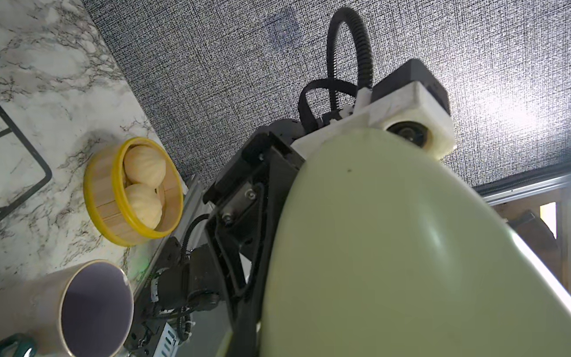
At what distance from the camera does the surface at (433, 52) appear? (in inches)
24.0 inches
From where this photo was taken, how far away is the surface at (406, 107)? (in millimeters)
132 millimeters
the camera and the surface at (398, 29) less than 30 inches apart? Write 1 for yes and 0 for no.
1
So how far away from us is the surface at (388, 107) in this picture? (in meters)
0.138 meters
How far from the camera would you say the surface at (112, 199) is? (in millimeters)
406 millimeters
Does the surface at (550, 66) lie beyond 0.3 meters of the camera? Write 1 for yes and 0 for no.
1
